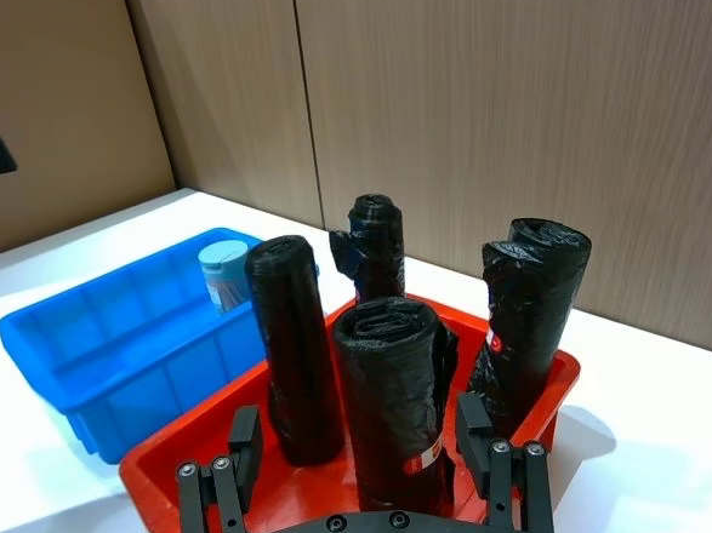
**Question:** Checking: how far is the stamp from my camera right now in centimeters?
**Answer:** This image doesn't seem to have a stamp in it.

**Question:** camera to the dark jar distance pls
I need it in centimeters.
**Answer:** I don't see any dark jar in this image.

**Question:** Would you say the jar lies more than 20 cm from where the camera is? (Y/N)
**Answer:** Y.

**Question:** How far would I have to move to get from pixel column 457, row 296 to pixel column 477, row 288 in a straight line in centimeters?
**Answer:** The distance is about 2.6 cm.

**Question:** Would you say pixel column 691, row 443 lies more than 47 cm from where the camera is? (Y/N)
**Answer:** N.

